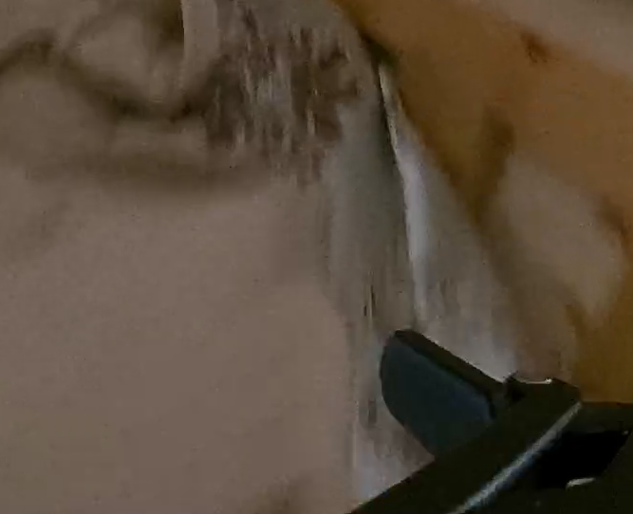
From the camera, how far is the spot at (x=223, y=422)?
28.5 cm
what depth is the spot at (x=470, y=78) at
45.9 cm
what depth is the spot at (x=517, y=460) at
7.6 cm
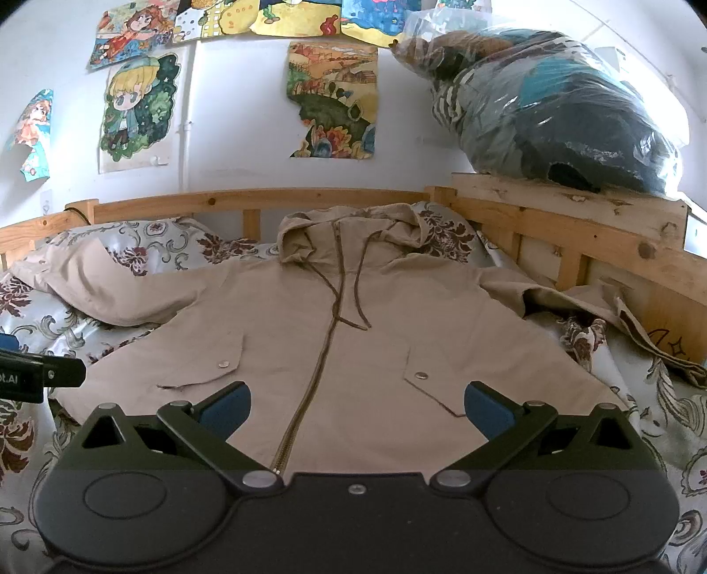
From the camera, how far is the spot at (x=533, y=106)?
44.4 cm
what depth is the spot at (x=500, y=260) at
60.7 cm
what depth is the spot at (x=370, y=124) at
85.0 cm
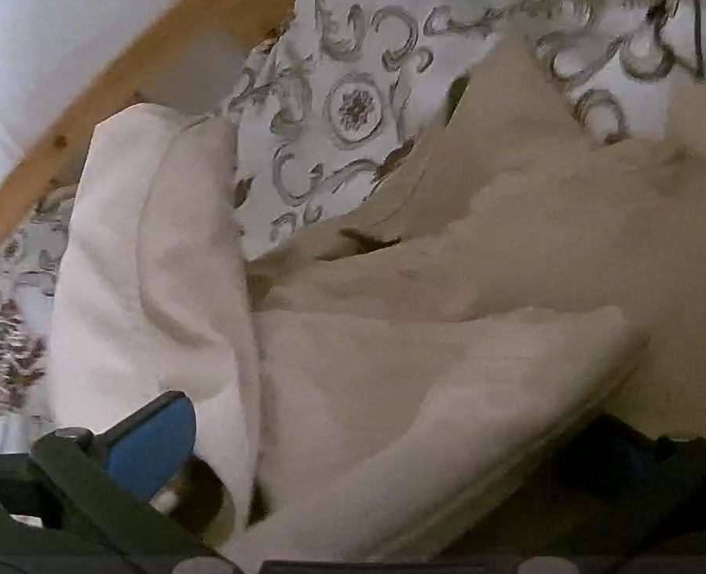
From the camera, how far is the spot at (x=42, y=155)?
73.6 cm
what depth is the spot at (x=9, y=425) at
55.1 cm
what depth is the spot at (x=384, y=28) at
45.6 cm
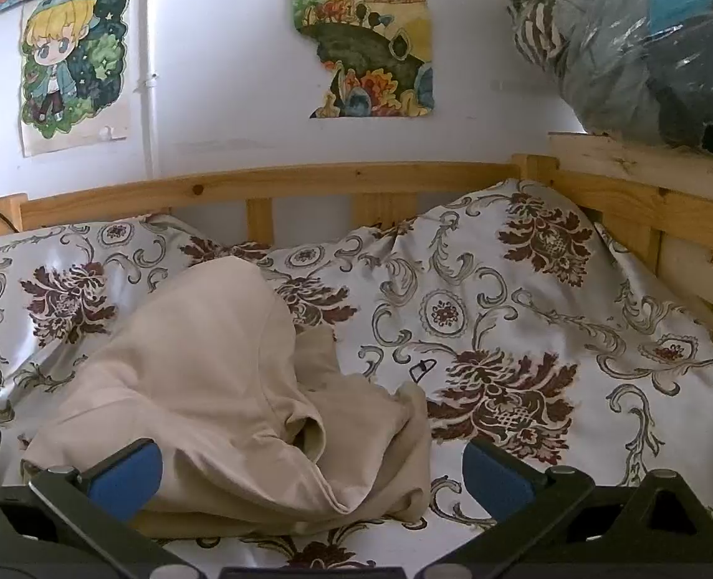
From the camera, how far is the spot at (x=485, y=60)?
83.5 cm
what depth is the spot at (x=273, y=207) at
82.5 cm
what depth is the spot at (x=488, y=374) at
46.9 cm
